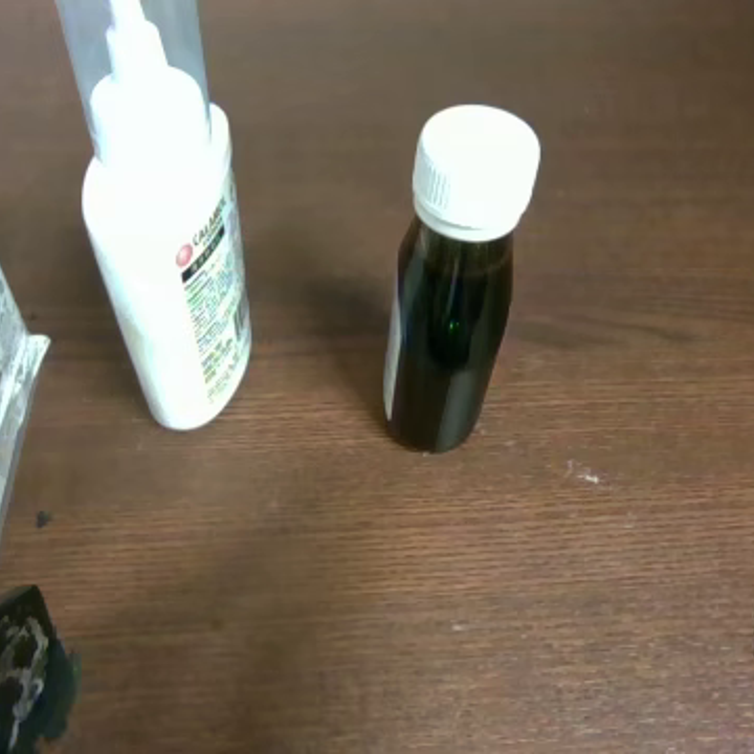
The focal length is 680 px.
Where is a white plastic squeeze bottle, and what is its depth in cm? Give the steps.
Pixel: (166, 250)
Endpoints: (85, 220), (235, 202)
Apparent size = √((235 − 85)² + (220 − 202)²) = 151 px
Physical size ≈ 4.0 cm
Distance = focal length × physical size / apparent size = 680 × 4.0 / 151 = 18.0 cm
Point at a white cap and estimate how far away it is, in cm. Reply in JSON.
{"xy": [476, 172], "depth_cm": 16.1}
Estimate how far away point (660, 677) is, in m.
0.198
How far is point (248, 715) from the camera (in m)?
0.186
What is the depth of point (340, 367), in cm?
26.1
